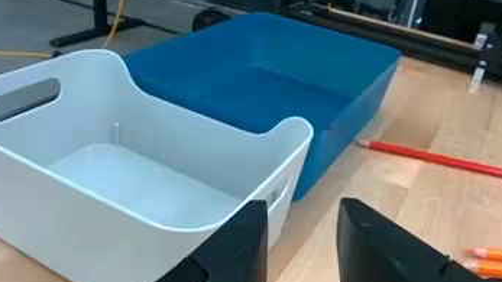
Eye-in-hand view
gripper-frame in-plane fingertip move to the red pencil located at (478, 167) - 0.191m right, 0.117m down.
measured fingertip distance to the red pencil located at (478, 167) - 0.380m.
